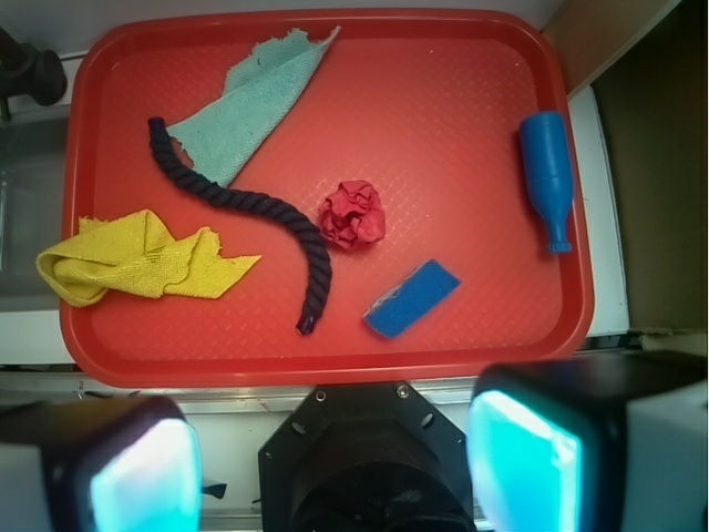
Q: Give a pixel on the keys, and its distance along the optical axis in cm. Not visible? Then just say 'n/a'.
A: n/a
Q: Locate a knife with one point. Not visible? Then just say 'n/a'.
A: n/a
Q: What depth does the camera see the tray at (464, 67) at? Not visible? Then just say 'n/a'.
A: about 30.1 cm
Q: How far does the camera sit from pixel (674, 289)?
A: about 24.8 cm
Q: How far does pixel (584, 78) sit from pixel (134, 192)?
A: about 37.2 cm
